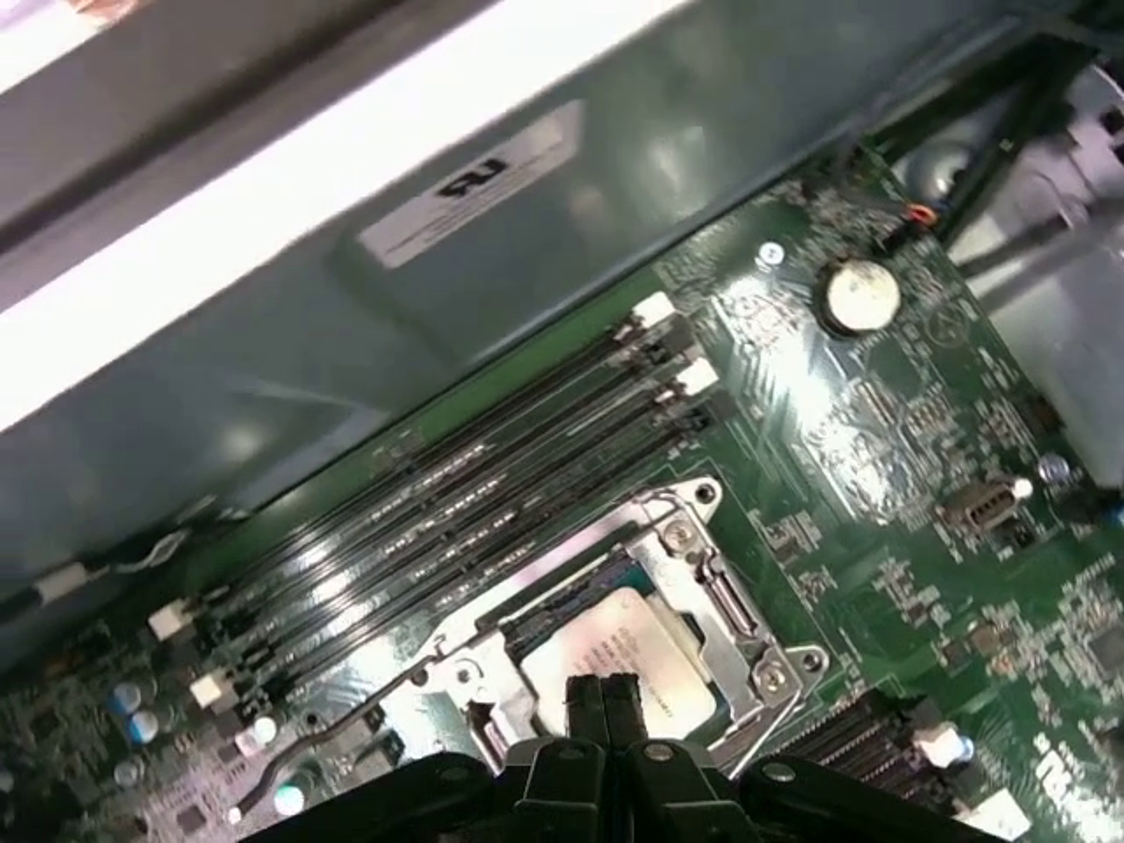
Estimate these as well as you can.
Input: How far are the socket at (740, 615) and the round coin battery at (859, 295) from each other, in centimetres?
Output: About 9.4 cm
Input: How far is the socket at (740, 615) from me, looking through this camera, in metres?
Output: About 0.190 m
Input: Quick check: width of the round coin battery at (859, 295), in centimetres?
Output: About 2.3 cm
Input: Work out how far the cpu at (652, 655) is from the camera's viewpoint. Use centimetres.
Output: About 18.7 cm
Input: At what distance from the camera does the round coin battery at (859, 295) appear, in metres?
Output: About 0.193 m
